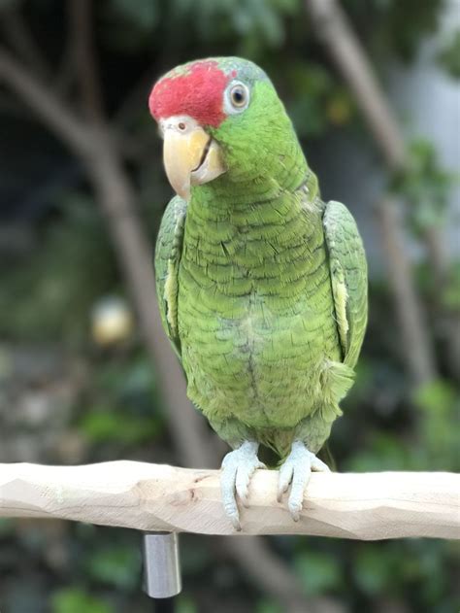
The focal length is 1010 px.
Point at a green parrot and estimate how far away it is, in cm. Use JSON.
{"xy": [253, 275], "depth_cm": 55.7}
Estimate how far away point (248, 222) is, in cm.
54.3
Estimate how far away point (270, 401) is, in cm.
58.0
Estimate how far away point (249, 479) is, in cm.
58.1
